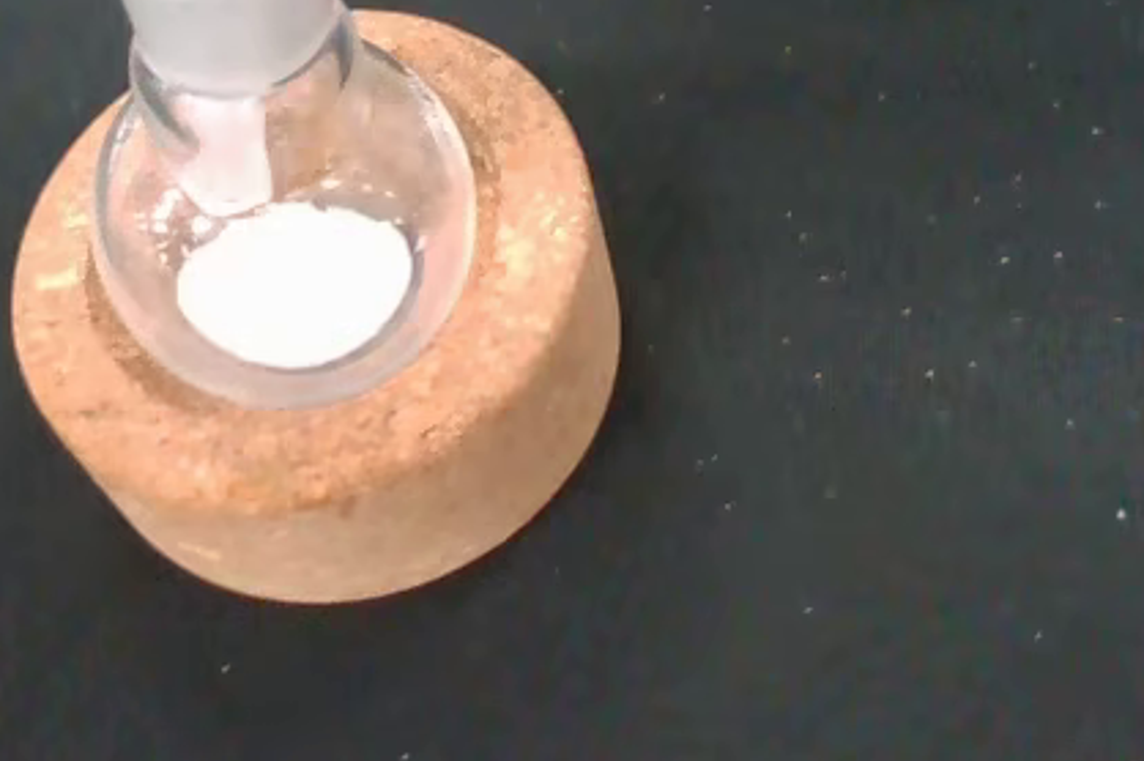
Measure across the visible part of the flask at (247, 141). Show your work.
Actual size ≈ 4.5 cm
Edges: (97, 167), (445, 107)
Apparent size = sqrt((445 - 97)^2 + (167 - 107)^2) = 353 px
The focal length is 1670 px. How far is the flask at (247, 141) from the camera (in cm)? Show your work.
Depth = focal length * actual size / apparent size = 1670 * 4.5 / 353 = 21.3 cm
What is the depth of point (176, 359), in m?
0.211
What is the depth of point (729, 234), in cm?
23.8
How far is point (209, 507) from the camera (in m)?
0.199
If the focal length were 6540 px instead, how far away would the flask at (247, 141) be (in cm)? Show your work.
Depth = focal length * actual size / apparent size = 6540 * 4.5 / 353 = 83.4 cm
